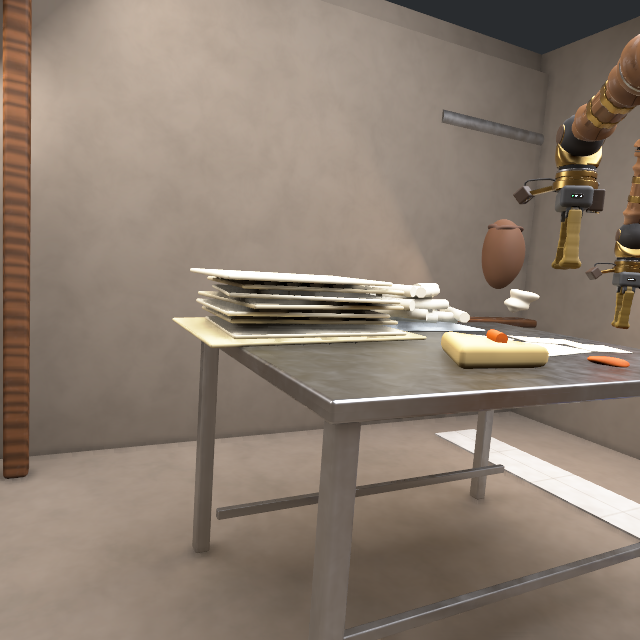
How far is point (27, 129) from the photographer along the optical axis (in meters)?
1.953

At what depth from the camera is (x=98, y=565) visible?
156.8 cm

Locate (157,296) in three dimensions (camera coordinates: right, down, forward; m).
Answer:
(-0.785, -0.114, 2.481)

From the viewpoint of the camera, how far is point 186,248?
251.2 centimetres

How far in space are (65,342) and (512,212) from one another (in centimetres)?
279.4

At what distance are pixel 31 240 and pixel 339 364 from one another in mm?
1786

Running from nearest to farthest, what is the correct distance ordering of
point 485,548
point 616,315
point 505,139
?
point 616,315, point 485,548, point 505,139

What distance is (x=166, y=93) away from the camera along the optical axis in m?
2.378

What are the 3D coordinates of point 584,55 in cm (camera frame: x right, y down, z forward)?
(163.5, -163.5, 317.5)

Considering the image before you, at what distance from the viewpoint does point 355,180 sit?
2.872m

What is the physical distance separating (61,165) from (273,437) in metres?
1.670

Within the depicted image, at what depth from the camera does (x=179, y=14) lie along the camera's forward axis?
235.8 centimetres

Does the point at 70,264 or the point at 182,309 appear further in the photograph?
the point at 182,309

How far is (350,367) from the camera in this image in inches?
40.67

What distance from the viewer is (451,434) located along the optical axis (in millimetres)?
3018

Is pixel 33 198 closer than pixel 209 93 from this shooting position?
Yes

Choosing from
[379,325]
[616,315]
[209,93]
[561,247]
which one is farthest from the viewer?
[209,93]

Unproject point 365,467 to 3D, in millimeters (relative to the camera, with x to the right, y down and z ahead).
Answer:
(219, 709, 2469)

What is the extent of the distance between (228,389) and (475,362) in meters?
1.829

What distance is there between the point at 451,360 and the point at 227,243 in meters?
1.673

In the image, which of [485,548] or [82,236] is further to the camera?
[82,236]

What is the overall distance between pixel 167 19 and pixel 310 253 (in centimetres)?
128.2

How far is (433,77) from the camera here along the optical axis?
9.872 ft
